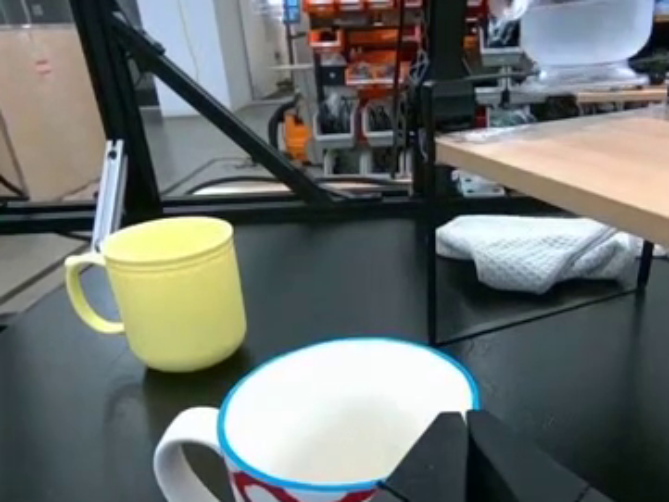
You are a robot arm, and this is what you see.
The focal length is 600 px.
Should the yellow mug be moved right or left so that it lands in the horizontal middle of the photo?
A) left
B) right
B) right
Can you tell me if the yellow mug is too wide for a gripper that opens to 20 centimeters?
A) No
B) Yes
A) No
